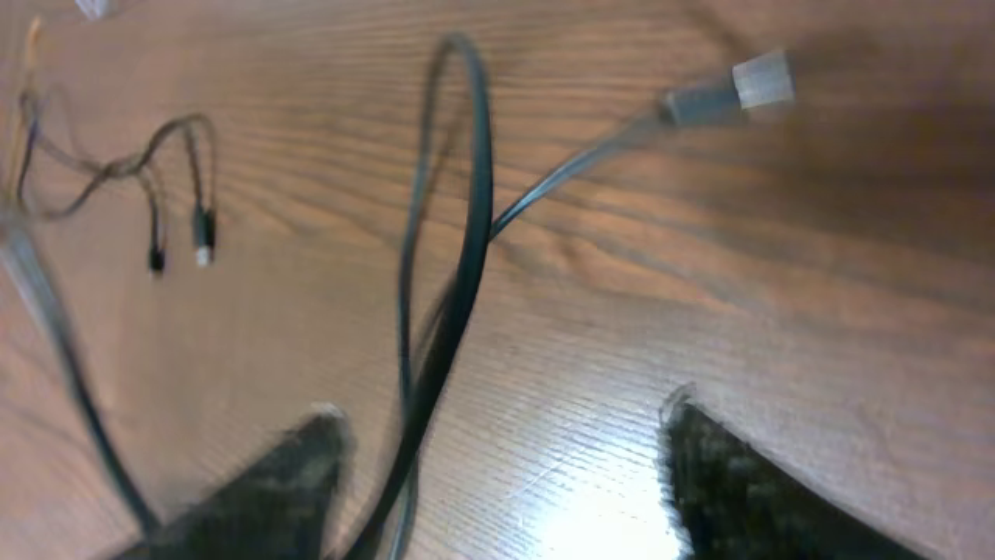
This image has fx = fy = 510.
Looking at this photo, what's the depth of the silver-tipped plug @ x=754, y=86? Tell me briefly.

Approximately 193 mm.

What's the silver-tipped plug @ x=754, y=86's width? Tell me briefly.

The silver-tipped plug @ x=754, y=86: about 19 mm.

